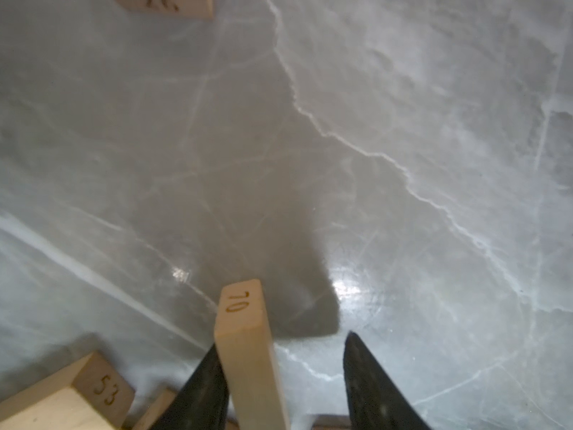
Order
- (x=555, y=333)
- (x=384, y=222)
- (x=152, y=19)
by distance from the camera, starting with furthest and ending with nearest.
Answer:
(x=555, y=333) > (x=384, y=222) > (x=152, y=19)

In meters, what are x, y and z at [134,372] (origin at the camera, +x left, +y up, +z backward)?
(0.060, -0.058, -0.096)

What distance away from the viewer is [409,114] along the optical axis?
0.09 m

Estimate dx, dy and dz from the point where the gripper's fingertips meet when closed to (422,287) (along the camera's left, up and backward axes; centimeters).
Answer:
(-5.8, 2.0, -0.9)

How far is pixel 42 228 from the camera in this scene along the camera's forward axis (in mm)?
79

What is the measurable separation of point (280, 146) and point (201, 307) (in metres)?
0.06

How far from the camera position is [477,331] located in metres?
0.12

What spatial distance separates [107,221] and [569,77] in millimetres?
173

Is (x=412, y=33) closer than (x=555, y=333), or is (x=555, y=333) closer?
(x=412, y=33)

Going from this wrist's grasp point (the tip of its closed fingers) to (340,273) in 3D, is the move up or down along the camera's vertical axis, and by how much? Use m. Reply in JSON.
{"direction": "up", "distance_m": 0.027}

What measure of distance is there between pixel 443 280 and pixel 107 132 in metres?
0.14

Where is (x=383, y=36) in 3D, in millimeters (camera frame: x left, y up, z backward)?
(-31, 54, -77)

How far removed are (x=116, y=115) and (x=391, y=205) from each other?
0.10 meters

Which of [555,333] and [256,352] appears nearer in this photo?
[256,352]

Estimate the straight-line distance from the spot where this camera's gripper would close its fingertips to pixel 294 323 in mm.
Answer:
9

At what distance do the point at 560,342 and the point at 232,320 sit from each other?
0.17 meters

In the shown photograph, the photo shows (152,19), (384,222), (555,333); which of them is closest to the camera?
(152,19)

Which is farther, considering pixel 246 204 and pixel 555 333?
pixel 555 333

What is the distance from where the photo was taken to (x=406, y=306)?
0.11 meters

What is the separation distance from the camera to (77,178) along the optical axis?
7.6 cm

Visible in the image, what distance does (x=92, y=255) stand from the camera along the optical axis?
0.08m

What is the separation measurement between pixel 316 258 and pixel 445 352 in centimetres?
8.2

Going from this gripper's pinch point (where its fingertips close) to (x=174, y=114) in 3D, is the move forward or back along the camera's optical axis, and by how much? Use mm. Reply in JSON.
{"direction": "back", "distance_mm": 21}

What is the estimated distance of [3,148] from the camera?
0.236 ft

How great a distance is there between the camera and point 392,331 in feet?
0.36

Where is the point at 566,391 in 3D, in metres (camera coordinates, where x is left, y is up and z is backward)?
(-0.157, -0.093, -0.136)

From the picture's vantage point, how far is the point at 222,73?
0.07 metres
